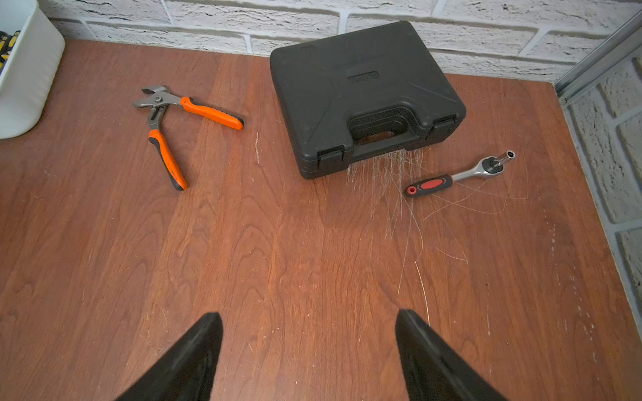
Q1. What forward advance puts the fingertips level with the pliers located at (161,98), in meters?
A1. 0.332

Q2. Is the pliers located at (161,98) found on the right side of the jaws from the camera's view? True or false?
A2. False

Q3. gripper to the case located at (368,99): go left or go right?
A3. right

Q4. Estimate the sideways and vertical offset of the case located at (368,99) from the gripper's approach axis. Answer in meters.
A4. right: 0.071; up: 0.064

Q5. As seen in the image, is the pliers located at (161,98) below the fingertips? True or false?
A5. False

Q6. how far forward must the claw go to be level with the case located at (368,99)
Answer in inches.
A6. 10.1

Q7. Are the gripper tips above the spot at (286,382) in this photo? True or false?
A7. True

